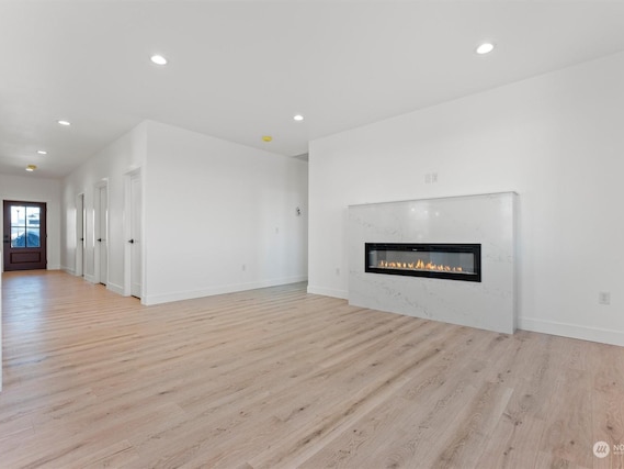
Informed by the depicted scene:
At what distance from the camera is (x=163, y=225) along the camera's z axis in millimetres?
4848

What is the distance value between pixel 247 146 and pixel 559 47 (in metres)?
4.69

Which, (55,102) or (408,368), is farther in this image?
(55,102)

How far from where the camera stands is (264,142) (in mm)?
5684

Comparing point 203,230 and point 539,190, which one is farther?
point 203,230

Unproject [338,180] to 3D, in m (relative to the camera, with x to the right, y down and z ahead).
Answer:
(0.43, -0.87, 5.14)

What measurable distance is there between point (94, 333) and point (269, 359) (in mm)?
2029

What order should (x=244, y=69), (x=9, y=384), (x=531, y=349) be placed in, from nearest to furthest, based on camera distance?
(x=9, y=384) < (x=531, y=349) < (x=244, y=69)

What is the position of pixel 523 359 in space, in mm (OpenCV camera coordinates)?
(1703, 1006, 2489)

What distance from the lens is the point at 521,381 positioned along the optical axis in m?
2.11

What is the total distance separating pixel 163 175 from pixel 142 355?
298cm

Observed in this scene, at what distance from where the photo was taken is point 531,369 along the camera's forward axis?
2.30m

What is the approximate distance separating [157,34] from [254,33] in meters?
0.80

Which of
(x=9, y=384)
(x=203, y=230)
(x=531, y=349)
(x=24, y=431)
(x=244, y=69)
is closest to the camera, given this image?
(x=24, y=431)

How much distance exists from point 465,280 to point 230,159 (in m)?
4.28

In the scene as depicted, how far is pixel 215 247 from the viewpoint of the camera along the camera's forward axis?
216 inches

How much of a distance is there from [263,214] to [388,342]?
397 centimetres

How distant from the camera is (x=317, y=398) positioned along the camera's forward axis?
1952mm

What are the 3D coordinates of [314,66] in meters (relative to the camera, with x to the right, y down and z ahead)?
(0.03, -1.66, 3.14)

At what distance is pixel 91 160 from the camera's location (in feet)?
23.6

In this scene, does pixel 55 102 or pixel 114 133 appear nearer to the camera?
pixel 55 102

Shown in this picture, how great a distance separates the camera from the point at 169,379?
7.37 feet

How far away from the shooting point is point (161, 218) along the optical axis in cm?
483
